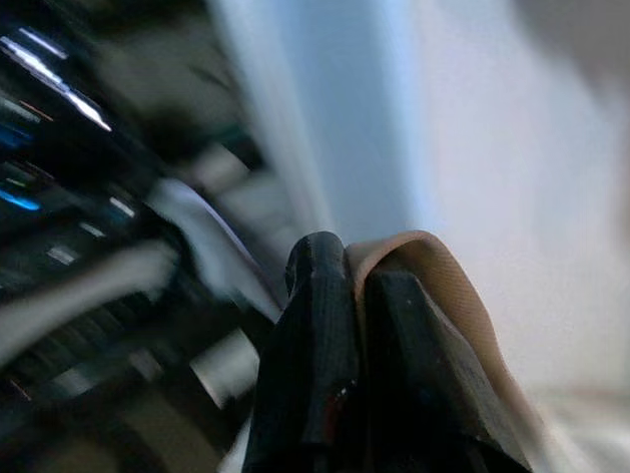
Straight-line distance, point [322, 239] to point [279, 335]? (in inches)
1.1 in

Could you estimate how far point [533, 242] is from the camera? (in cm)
20.1 cm

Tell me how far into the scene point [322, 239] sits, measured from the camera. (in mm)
87 mm

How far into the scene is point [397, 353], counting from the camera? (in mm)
61 mm

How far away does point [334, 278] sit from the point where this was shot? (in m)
0.073 m

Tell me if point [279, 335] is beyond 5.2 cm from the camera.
Yes

